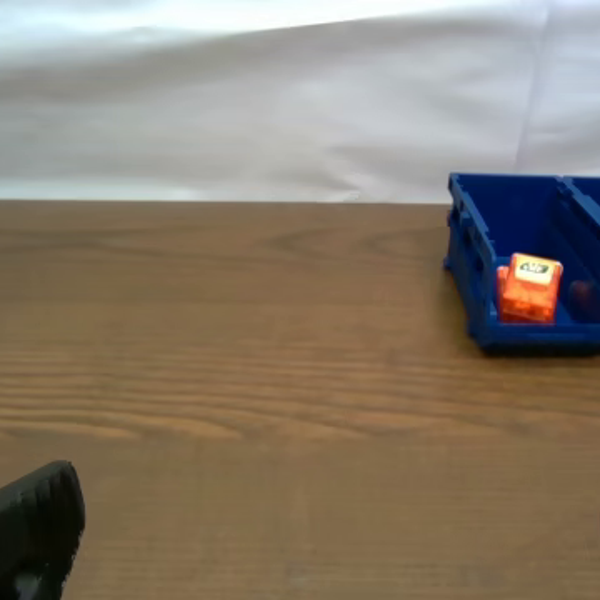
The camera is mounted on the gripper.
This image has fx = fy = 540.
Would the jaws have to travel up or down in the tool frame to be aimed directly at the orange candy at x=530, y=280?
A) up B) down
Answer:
B
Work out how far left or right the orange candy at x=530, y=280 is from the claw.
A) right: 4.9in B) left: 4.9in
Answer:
A
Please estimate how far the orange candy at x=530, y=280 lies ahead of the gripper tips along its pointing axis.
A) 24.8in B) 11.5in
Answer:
B
